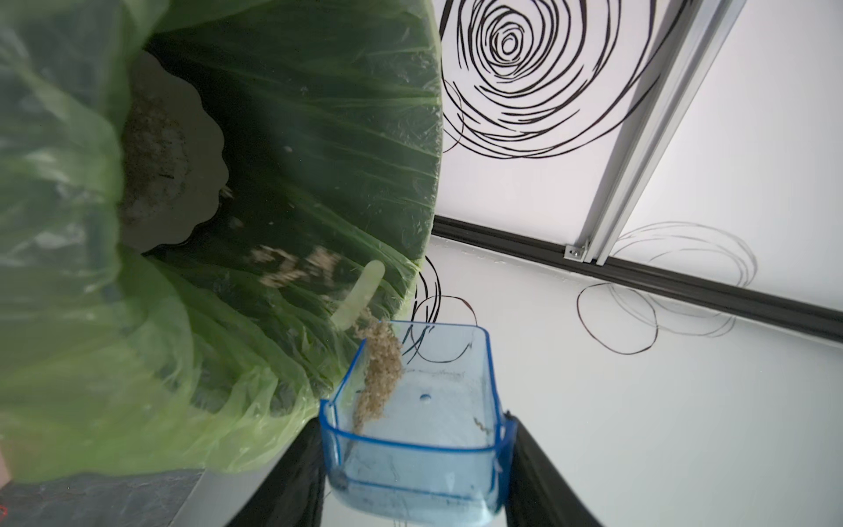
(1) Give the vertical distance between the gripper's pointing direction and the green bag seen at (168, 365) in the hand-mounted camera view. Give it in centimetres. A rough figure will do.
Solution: Up by 3 centimetres.
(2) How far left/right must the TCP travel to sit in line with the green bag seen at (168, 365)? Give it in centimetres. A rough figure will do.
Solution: Left by 6 centimetres.
